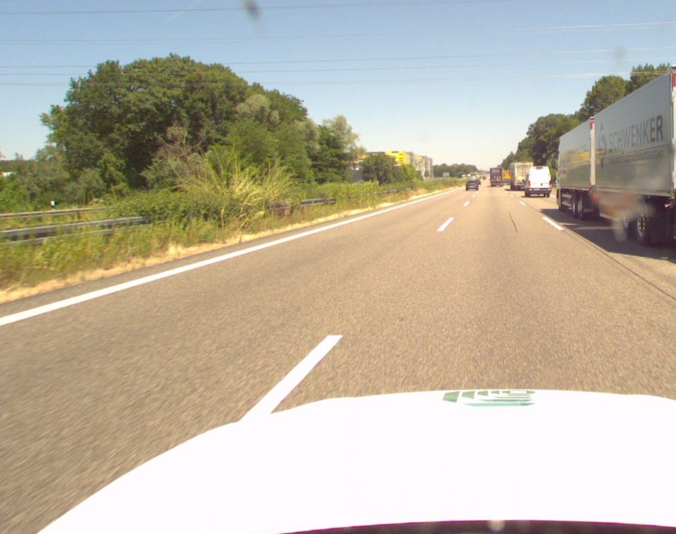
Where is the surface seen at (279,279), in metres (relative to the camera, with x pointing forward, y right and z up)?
(9.61, -0.82, -0.16)

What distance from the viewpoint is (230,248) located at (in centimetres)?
1454

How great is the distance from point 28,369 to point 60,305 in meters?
2.97

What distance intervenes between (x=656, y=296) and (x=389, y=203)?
101ft

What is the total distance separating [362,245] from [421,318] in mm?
7683

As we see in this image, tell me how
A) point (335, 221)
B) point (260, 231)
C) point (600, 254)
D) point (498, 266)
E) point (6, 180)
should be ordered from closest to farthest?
point (498, 266), point (600, 254), point (260, 231), point (335, 221), point (6, 180)

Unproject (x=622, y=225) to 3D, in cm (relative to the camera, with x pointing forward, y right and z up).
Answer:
(1449, 787, 100)

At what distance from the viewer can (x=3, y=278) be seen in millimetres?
9911

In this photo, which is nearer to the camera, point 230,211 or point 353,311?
point 353,311

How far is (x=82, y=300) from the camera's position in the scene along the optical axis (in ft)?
28.8

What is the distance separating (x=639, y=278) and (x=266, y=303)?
5.38 m

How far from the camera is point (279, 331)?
6.27 metres

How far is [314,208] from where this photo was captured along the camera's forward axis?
84.3 feet

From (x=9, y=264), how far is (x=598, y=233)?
41.5ft

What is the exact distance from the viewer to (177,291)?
9071mm

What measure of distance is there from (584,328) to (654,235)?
6963 mm

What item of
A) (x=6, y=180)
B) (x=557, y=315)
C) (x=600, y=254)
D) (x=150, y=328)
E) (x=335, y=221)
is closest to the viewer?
(x=557, y=315)

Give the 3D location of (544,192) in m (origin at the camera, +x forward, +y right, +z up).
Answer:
(44.57, 17.11, 5.85)

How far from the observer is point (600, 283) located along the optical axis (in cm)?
773

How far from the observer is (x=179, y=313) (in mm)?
7553

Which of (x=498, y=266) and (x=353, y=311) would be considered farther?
(x=498, y=266)

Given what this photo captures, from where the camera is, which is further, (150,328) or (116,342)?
(150,328)

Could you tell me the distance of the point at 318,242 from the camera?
49.9 ft
